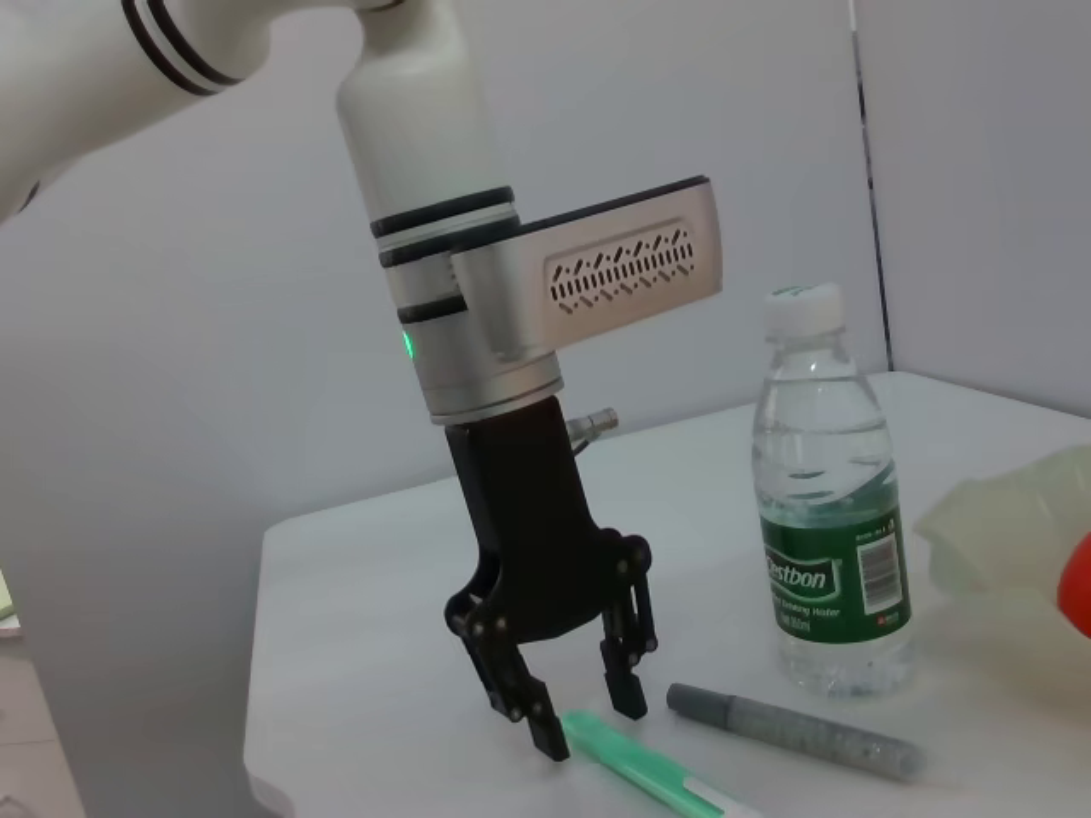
Q: Am I right that the bottle is wider than 30 millimetres? Answer yes or no.
A: yes
Q: The length of the bottle is what, in mm?
A: 181
